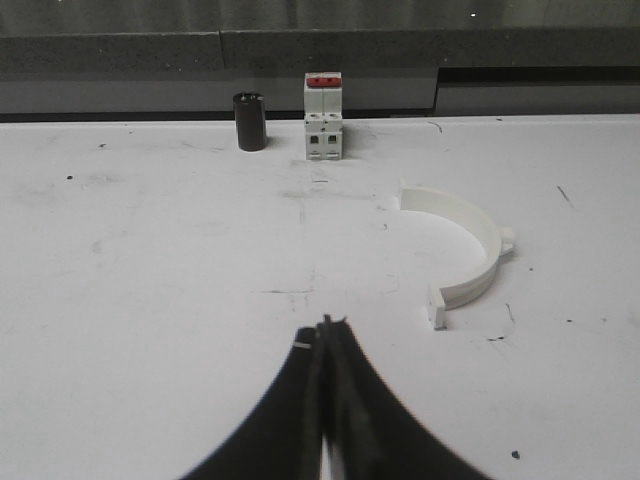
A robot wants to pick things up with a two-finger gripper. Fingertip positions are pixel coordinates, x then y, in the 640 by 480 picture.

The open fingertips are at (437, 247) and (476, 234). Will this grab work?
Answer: No

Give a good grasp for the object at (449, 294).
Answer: [[470, 245], [523, 244]]

